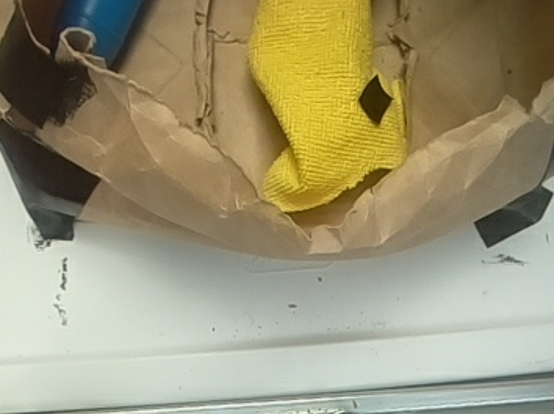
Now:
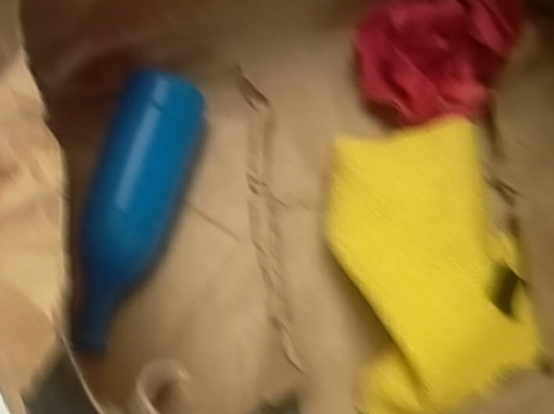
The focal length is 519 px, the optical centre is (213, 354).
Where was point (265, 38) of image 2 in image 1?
out of view
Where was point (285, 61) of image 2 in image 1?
out of view
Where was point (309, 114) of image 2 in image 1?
out of view
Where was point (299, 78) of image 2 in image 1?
out of view
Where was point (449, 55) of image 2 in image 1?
out of view
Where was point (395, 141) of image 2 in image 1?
out of view
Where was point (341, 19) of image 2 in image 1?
out of view
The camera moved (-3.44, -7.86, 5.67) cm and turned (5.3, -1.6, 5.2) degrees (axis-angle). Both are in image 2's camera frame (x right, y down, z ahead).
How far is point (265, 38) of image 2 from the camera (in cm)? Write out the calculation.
Same point in image 1: out of view, so can't triangulate
Depth by eye ≈ 23.0 cm
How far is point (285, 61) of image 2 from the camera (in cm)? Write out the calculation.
Same point in image 1: out of view, so can't triangulate
Depth by eye ≈ 23.3 cm
